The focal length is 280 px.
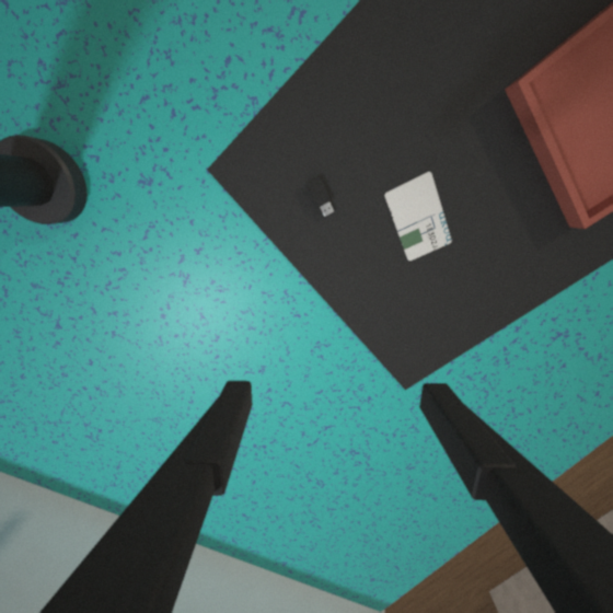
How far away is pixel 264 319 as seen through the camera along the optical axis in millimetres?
382

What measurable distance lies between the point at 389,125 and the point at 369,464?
19.30 inches

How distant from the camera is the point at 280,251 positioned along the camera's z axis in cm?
34.6

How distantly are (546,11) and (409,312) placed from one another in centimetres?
31.4

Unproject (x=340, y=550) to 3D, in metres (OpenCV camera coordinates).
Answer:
(0.068, 0.483, 0.559)

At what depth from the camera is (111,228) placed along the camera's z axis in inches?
13.50

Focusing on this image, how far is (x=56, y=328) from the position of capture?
39.5cm

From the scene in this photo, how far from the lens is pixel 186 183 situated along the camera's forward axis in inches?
12.70

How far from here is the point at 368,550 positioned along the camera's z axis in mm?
556

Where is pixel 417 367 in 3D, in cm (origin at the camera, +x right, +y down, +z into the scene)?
(15.8, 8.7, 40.1)

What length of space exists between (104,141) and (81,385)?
13.66 inches

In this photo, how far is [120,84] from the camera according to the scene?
29.0 cm

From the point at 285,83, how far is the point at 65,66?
224 mm

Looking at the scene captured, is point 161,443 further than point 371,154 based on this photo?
Yes

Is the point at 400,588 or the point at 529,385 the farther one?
the point at 400,588

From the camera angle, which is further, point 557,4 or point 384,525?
point 384,525

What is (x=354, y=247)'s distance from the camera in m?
0.343
